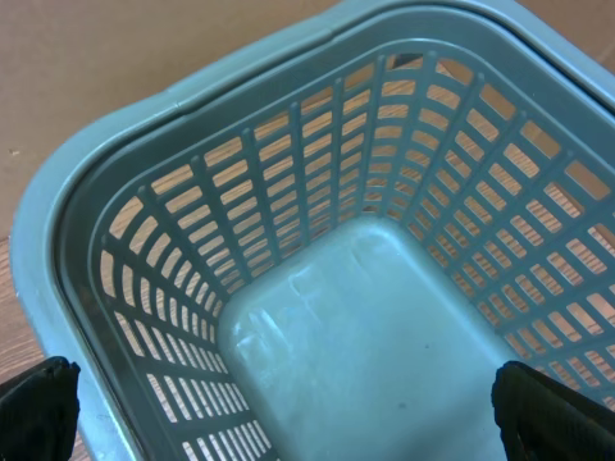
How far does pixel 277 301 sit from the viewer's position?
43.7 centimetres

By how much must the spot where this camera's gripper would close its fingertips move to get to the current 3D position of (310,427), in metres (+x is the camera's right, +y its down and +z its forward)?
(0.006, 0.150, 0.295)

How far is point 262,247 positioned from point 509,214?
20.9cm

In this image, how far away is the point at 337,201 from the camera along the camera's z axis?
40.2 centimetres

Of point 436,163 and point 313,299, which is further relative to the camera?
point 313,299

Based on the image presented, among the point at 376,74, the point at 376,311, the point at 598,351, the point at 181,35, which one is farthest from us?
the point at 376,311

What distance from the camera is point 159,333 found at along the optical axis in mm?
285

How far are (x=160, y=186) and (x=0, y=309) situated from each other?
1.105 feet

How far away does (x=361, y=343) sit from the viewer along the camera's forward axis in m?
0.421

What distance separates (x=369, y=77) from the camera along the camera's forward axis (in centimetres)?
27.5

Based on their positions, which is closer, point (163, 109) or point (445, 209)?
point (163, 109)

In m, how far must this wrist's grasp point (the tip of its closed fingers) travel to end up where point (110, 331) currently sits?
0.146

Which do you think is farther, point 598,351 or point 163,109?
point 598,351

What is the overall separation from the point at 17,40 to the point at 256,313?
0.313 meters

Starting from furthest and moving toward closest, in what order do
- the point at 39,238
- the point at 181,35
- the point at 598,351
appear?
the point at 181,35, the point at 598,351, the point at 39,238

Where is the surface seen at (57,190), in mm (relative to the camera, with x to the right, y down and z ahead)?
(-116, -19, 188)

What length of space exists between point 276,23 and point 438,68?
200 mm

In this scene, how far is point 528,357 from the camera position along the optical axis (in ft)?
1.313

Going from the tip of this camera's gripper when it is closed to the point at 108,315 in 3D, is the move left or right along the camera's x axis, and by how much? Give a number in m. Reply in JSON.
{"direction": "left", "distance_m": 0.100}

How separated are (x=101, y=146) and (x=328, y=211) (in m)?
0.247

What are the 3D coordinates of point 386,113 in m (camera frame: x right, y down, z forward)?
(0.064, -0.095, 0.339)

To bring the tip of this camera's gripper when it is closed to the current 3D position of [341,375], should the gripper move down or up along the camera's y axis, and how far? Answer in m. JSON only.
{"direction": "down", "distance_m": 0.108}

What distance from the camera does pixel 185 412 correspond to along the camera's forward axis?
24.9 cm

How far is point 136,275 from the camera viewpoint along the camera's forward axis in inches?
10.11

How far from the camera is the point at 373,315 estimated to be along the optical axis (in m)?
0.433

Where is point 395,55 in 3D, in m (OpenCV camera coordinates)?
(0.058, -0.116, 0.277)

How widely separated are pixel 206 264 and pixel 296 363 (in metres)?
0.145
